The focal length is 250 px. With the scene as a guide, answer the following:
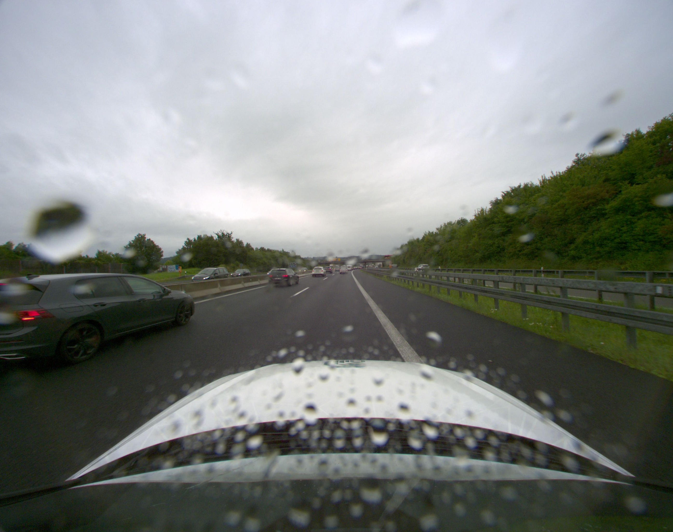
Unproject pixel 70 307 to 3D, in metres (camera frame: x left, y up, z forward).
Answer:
(4.35, -0.68, 4.05)

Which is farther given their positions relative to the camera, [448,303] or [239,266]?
[239,266]

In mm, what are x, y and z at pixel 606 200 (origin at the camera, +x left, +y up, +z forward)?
(-24062, 5699, 22807)

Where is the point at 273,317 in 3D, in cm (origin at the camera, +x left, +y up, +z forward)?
(209, -160, 777)

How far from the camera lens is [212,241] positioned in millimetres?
52849

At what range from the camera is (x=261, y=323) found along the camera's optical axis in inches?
273

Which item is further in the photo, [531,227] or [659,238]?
[531,227]

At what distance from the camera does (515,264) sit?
3135 cm

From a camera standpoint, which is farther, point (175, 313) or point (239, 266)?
point (239, 266)

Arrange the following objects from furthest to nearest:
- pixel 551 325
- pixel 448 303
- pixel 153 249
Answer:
1. pixel 153 249
2. pixel 448 303
3. pixel 551 325

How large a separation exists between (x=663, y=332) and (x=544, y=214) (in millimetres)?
30071

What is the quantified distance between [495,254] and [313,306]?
118 feet

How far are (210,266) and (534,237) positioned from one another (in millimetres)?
54794

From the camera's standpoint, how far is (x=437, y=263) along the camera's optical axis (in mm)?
60091

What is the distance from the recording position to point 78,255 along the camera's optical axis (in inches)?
2499

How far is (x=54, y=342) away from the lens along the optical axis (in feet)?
12.4

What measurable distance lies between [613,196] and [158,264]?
6424 centimetres

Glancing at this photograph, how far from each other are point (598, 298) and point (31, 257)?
3338 inches

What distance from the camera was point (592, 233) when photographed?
21.9 metres

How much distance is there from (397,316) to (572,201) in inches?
1070

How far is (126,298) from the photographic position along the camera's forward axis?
16.6 feet

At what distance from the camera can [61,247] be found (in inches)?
2376

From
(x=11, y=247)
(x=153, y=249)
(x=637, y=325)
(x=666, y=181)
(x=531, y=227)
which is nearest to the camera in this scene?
(x=637, y=325)
